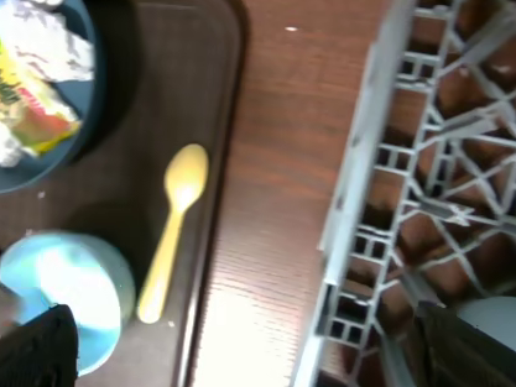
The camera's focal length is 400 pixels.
left or right of the jaws: the yellow spoon

left

What's the approach distance from the fingertips to the yellow spoon? Use millimetres.

227

